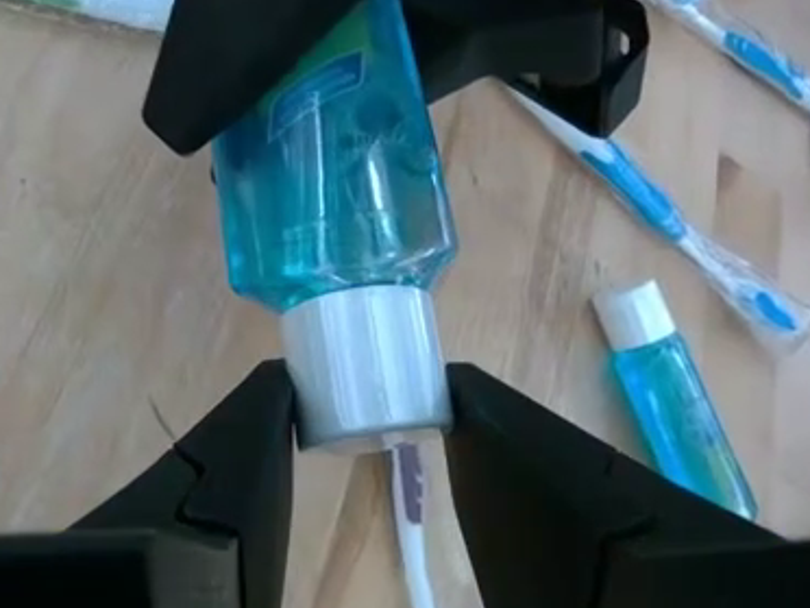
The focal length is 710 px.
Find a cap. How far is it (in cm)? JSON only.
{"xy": [364, 354], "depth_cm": 9.5}
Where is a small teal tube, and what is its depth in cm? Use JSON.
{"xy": [654, 365], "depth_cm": 24.1}
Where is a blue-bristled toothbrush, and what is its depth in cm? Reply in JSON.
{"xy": [780, 319], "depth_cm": 28.8}
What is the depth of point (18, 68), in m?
0.180
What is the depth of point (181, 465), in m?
0.072
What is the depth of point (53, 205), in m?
0.176
